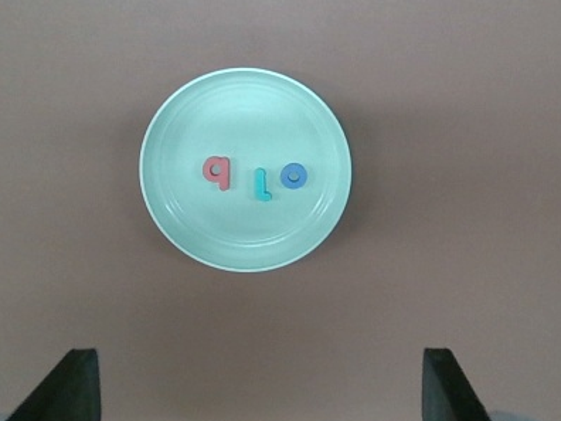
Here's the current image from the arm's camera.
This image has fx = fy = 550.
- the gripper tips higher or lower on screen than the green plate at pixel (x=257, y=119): lower
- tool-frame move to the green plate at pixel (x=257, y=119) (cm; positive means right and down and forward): [-2.9, -6.3, +36.4]
